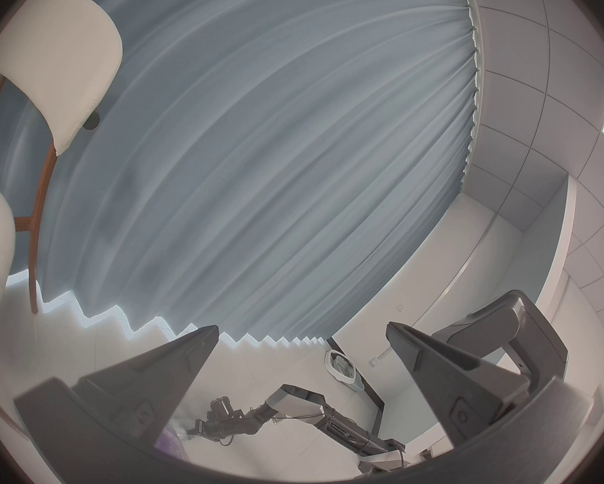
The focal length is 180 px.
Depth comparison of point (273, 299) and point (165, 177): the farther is point (273, 299).
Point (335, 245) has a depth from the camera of 95cm.
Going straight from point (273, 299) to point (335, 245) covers 44cm.
